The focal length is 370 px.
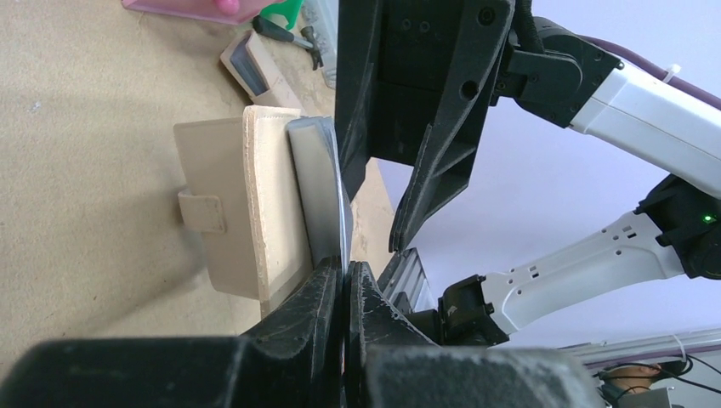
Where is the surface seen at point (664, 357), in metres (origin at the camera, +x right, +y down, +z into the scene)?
(0.545, 0.276, 0.660)

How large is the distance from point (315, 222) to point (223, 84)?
0.768 ft

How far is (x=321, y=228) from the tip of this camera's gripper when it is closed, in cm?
1.8

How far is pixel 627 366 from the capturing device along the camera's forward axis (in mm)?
682

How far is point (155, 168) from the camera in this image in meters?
0.230

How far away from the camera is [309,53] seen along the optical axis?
0.552 m

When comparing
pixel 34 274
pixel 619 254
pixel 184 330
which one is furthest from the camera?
pixel 619 254

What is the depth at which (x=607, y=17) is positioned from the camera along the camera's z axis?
2.031 feet

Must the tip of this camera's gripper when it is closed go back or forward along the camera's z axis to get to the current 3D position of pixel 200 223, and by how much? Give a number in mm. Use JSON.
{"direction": "forward", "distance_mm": 47}

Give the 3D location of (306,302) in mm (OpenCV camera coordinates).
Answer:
(-15, 25, 95)

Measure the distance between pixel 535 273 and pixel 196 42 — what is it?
1.400ft

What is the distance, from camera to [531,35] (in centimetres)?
24.5

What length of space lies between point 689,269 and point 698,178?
10.4cm

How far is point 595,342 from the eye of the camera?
0.722 m

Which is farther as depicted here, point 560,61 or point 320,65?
point 320,65

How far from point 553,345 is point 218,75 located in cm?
78.4

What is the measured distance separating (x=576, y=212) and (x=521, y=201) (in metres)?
0.101

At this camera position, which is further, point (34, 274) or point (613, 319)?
point (613, 319)

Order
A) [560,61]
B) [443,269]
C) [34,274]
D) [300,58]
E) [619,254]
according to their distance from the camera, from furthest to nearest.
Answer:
1. [443,269]
2. [300,58]
3. [619,254]
4. [560,61]
5. [34,274]

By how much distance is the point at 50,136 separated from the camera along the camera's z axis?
177mm

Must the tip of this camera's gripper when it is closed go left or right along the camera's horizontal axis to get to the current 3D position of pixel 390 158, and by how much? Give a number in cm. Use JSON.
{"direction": "right", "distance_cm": 2.4}

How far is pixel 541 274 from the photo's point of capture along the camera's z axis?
42.8cm

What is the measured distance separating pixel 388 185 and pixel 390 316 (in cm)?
68.1

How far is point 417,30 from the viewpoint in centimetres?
18.7

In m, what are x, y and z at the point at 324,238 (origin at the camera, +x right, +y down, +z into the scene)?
(-0.017, 0.013, 0.150)

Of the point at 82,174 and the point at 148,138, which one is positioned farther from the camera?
the point at 148,138

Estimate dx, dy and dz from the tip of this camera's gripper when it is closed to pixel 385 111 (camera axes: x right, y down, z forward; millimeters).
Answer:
(19, -80, 67)
